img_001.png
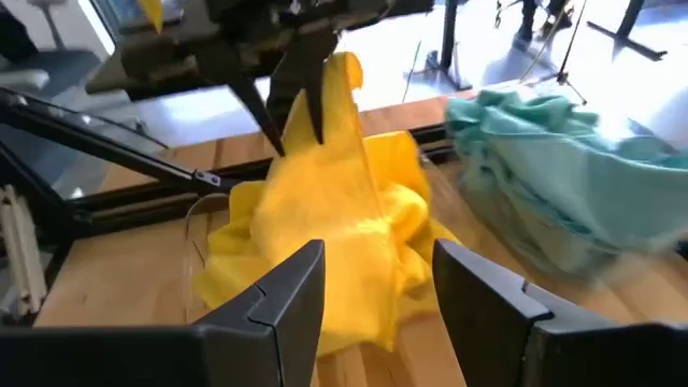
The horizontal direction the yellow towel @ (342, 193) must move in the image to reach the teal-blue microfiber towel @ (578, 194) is right.
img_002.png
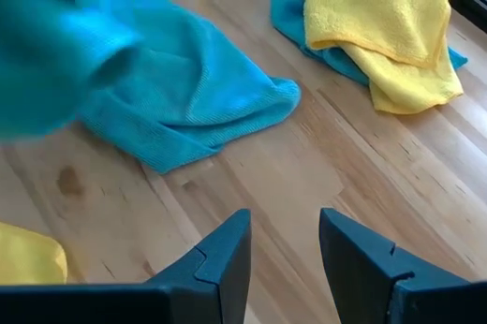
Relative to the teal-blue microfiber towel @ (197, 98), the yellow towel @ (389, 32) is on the right in the image.
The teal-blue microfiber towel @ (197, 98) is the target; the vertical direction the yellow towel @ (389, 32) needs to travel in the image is down.
